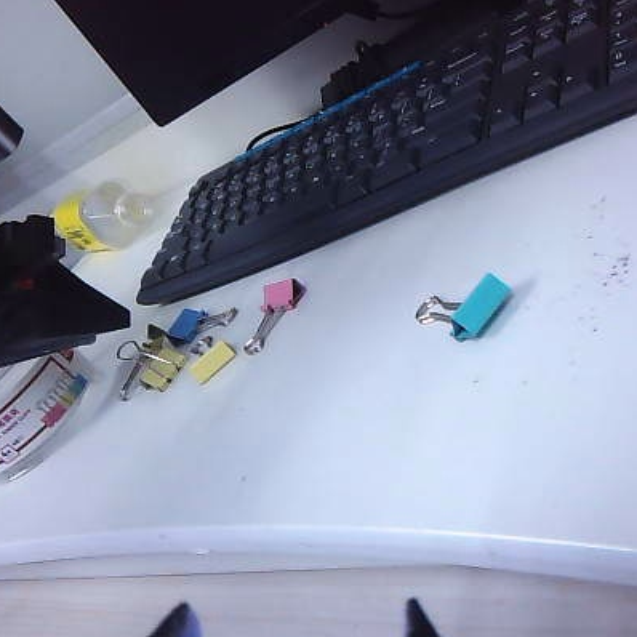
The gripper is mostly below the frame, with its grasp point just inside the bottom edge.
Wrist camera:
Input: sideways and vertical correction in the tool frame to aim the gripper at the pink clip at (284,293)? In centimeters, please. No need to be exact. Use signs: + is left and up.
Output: (+5, -12)
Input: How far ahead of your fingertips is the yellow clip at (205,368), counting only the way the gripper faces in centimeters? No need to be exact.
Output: 27
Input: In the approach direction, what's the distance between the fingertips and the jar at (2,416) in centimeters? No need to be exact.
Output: 27
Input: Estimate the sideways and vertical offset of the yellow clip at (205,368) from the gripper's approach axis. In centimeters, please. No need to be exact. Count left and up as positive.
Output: (+9, -15)
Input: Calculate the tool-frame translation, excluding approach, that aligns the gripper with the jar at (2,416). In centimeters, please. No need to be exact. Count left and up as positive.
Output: (+22, -19)
